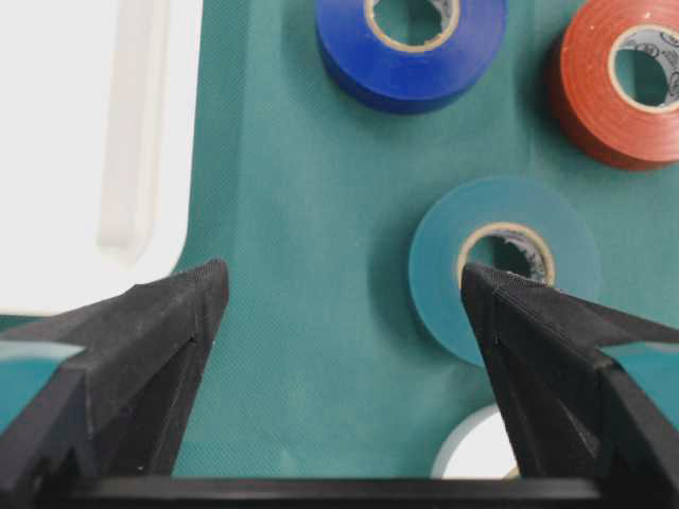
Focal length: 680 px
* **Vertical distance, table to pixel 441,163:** 0 mm
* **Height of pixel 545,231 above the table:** 18 mm
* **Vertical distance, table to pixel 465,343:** 17 mm
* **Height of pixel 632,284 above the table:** 0 mm
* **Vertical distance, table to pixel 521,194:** 17 mm
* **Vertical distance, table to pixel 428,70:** 18 mm
